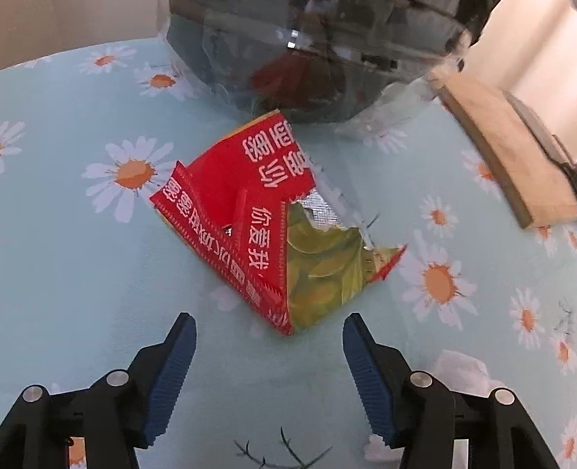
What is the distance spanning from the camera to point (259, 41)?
0.426 feet

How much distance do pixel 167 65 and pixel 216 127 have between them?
96 mm

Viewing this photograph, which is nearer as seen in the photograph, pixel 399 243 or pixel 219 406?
pixel 219 406

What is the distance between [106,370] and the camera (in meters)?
0.106

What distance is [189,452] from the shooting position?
0.323ft

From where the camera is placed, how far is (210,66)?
0.153m

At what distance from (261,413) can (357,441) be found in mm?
48

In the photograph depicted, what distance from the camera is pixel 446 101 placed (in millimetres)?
304

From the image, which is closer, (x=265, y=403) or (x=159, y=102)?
(x=265, y=403)

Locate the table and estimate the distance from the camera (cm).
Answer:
[36,267], 11.6 cm

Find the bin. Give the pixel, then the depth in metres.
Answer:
(319, 34), 0.122 metres

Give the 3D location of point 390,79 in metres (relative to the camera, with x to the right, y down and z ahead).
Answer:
(0.061, -0.091, 0.157)

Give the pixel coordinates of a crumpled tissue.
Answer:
(463,367)

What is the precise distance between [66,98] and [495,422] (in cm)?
29.9

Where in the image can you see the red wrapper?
(269, 223)

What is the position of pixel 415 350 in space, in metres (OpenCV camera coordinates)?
(0.070, 0.062, 0.147)

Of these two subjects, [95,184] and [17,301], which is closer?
[17,301]

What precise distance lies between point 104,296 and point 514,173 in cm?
35.5

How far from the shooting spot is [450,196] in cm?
21.9

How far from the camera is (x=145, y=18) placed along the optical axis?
852 millimetres

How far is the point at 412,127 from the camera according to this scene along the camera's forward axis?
25.3 centimetres
